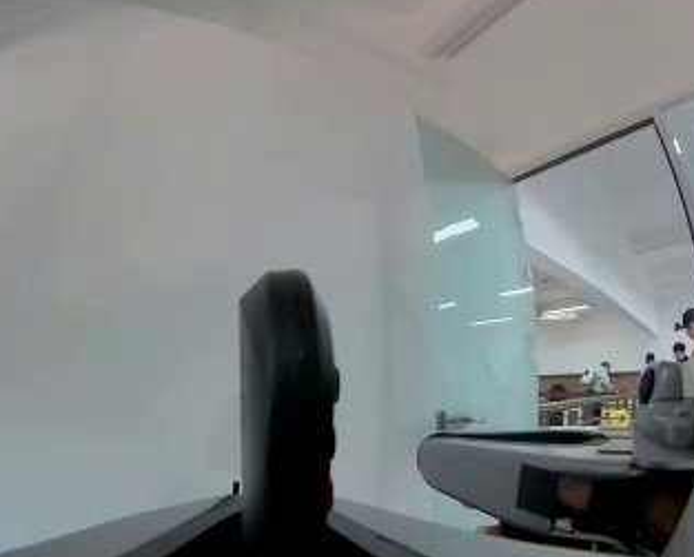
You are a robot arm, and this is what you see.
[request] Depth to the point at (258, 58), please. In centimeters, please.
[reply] around 124.0 cm
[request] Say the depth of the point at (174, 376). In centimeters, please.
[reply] around 78.1 cm
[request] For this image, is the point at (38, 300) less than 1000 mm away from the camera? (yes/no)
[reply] yes
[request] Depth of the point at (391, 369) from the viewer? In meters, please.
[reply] around 1.229 m
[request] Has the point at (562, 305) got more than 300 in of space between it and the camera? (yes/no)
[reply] no
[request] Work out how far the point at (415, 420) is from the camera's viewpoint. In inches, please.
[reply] around 49.2 in
